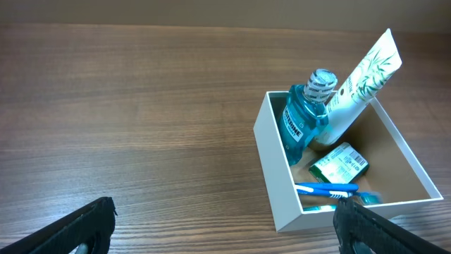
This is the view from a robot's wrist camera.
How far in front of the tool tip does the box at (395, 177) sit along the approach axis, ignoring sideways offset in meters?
0.200 m along the approach axis.

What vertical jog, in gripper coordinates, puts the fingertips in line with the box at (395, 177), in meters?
The TCP, moving up or down in the gripper frame to center on the box at (395, 177), needs to go 0.142 m down.

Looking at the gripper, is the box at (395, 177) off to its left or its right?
Right!

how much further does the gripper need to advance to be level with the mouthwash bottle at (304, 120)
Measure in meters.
Still 0.206 m.

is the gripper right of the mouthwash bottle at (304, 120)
No.

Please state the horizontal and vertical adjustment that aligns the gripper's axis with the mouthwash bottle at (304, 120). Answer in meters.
It's 0.105 m to the right and 0.053 m down.

